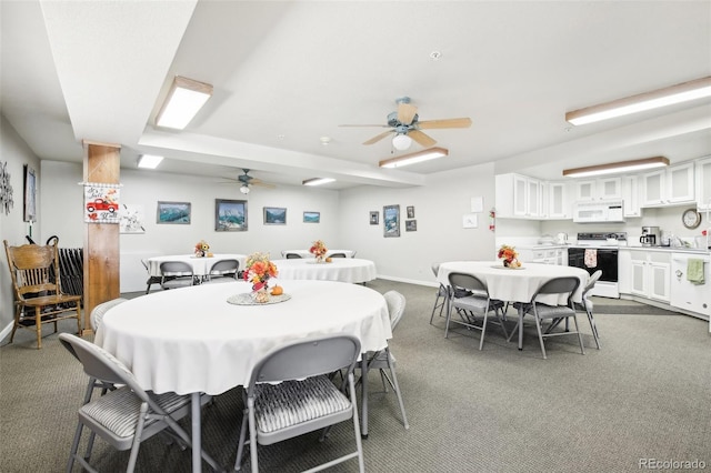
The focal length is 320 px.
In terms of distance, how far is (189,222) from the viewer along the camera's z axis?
7285 millimetres

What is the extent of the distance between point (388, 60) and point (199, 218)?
6285mm

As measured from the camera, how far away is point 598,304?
5238 millimetres

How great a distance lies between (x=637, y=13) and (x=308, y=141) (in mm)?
3716

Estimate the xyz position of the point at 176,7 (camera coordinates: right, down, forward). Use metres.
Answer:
(-0.90, -1.15, 1.61)

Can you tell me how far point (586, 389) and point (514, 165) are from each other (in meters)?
4.09

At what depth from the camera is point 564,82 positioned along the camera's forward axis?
295 centimetres

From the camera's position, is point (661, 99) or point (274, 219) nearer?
point (661, 99)

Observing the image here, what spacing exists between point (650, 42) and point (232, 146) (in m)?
4.62

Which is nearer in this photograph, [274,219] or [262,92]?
[262,92]

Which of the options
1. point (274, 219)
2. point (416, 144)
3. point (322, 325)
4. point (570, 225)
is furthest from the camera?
point (274, 219)

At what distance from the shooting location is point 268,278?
83.2 inches

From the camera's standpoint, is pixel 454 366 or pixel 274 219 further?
pixel 274 219

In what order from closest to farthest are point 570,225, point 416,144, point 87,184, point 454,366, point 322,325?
1. point 322,325
2. point 454,366
3. point 87,184
4. point 416,144
5. point 570,225

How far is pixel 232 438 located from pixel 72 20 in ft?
8.17

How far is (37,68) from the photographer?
2.60 m

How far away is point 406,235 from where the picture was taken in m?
7.91

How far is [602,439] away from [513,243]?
16.4 ft

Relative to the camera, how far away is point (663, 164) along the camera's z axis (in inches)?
193

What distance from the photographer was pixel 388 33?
2219mm

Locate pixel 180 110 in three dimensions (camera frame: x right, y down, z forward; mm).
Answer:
(-1770, -1275, 3250)

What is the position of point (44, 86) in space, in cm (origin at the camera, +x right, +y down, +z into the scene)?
(-281, -136, 290)

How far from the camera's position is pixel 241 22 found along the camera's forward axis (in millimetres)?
2100
